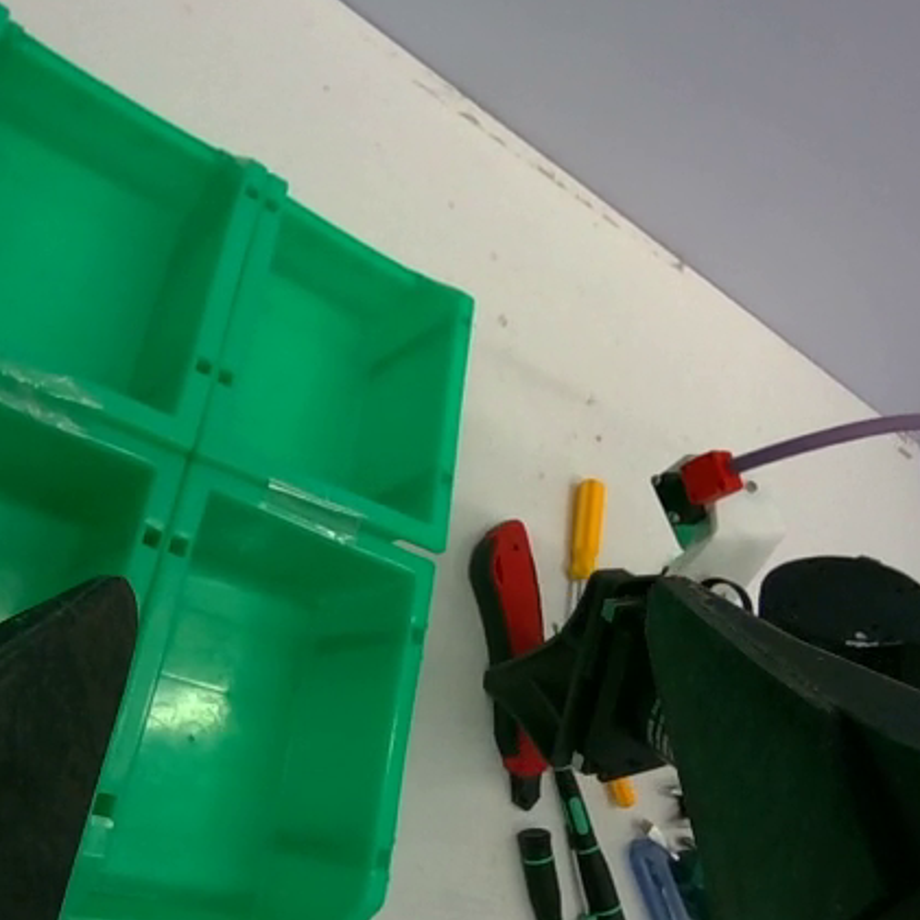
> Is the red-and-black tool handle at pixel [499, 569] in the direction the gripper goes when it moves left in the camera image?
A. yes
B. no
B.
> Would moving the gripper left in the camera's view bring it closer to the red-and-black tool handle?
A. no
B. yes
A.
